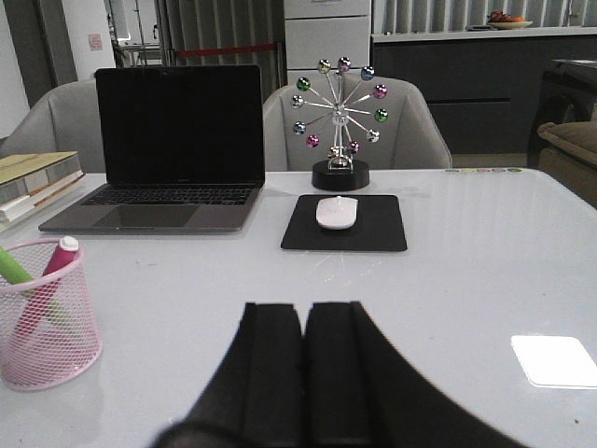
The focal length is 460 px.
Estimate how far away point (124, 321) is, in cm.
46.3
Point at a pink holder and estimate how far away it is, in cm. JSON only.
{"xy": [50, 341], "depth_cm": 37.2}
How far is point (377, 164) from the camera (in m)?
1.03
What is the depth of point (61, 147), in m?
1.22
